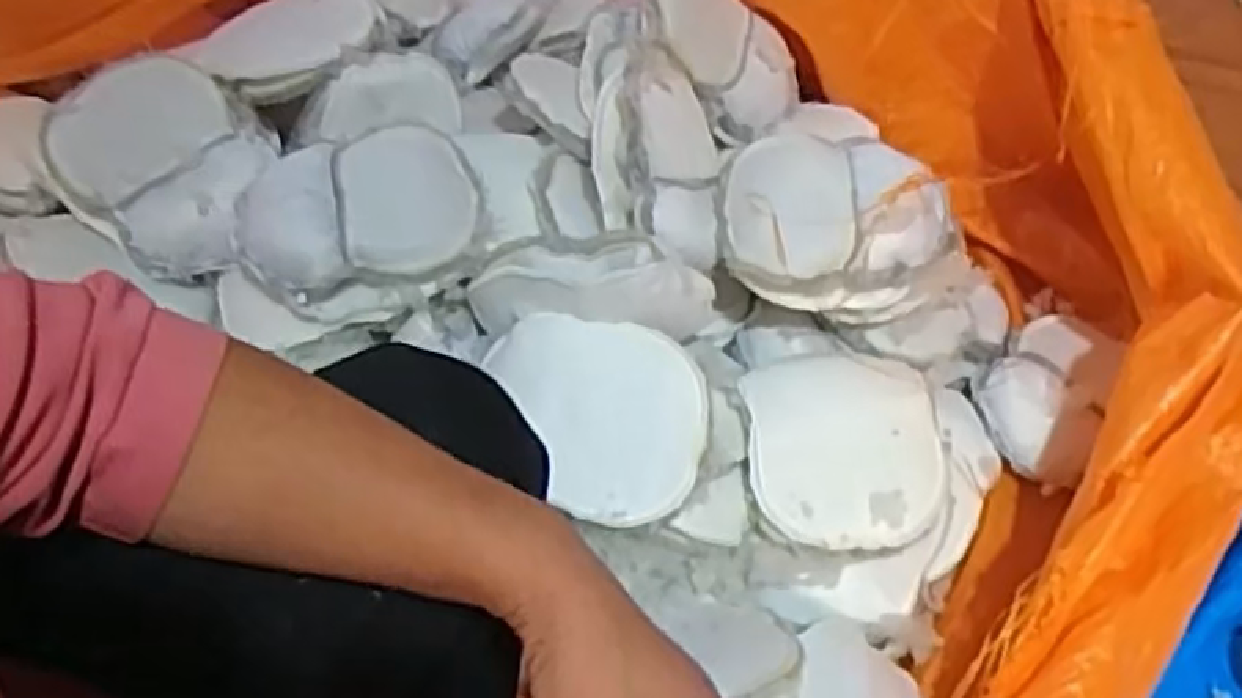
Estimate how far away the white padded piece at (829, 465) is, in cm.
83.0
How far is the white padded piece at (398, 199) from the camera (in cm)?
81.2
